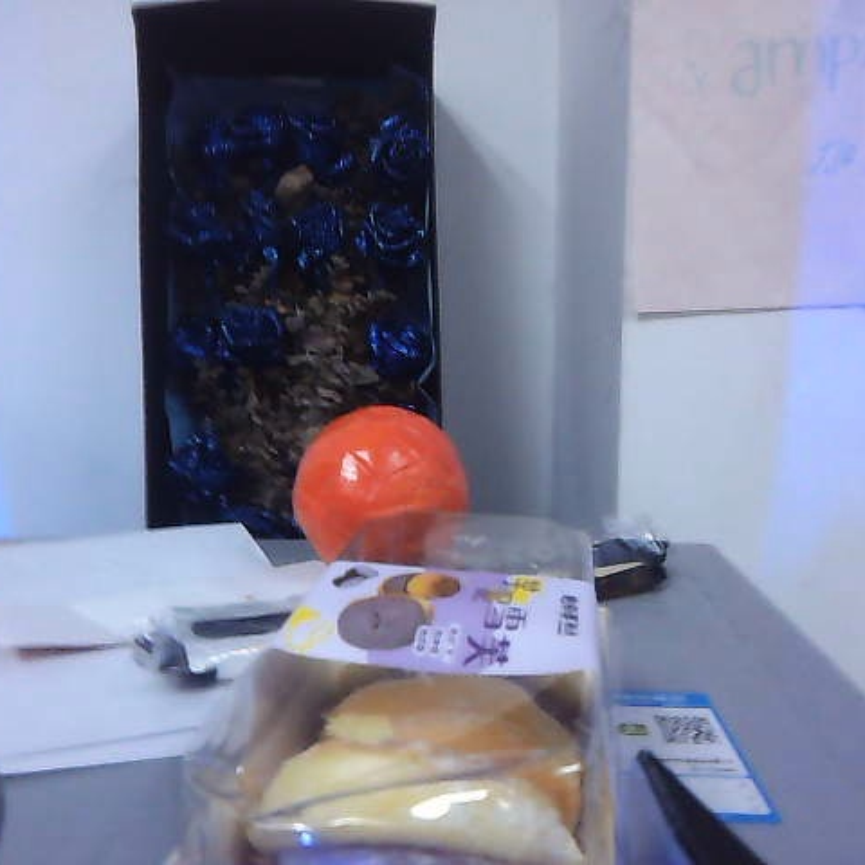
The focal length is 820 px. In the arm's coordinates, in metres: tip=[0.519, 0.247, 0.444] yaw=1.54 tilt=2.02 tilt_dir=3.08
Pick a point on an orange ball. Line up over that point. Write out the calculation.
Orange ball: at (382, 483)
Spot straight below the gripper: below the picture
Offset right in the picture ≈ 0.004 m
Offset up in the picture ≈ 0.238 m
Picture right, in the arm's axes = (cos(yaw), sin(yaw)) = (cos(1.54), sin(1.54)) = (0.031, 1.000)
Picture up, in the arm's axes = (-sin(yaw), cos(yaw)) = (-1.000, 0.031)
Move = offset right × picture right + offset up × picture up = 0.004 × (0.031, 1.000) + 0.238 × (-1.000, 0.031) = (-0.238, 0.011) m
Goal = tip + move = (0.519, 0.247) + (-0.238, 0.011) = (0.281, 0.258) m
Length of the move = √((-0.238)² + 0.011²) = 0.238 m
Already lined up (within 0.02 m)? 0.238 ≥ 0.02, so no
